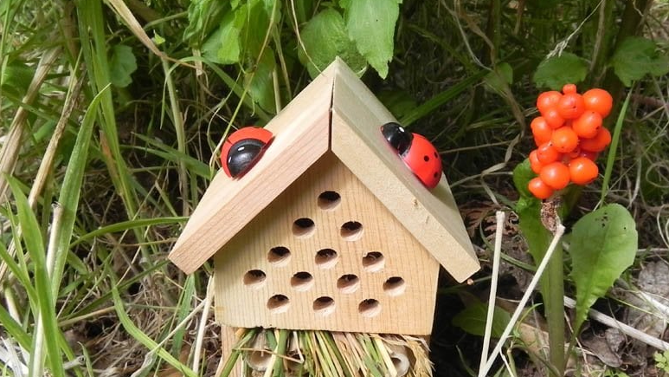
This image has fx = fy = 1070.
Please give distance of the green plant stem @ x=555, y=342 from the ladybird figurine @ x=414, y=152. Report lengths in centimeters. Looks like 11 cm.
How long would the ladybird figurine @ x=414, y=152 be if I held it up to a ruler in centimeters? I'd guess 3 cm.
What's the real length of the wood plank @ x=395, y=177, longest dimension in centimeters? 10 cm.
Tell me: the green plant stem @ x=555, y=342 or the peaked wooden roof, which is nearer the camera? The peaked wooden roof.
